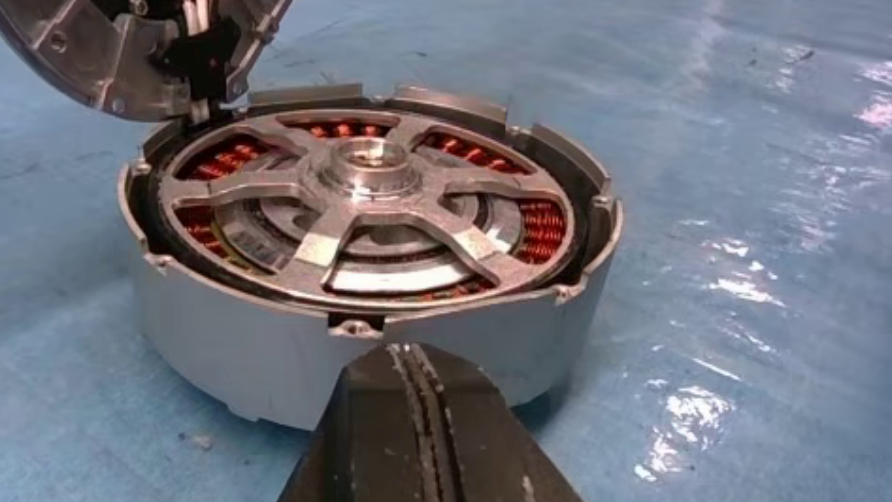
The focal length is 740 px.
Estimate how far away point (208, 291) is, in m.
0.12
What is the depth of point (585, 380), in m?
0.15
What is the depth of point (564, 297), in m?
0.12
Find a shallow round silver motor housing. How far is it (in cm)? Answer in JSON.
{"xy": [329, 223], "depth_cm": 13.4}
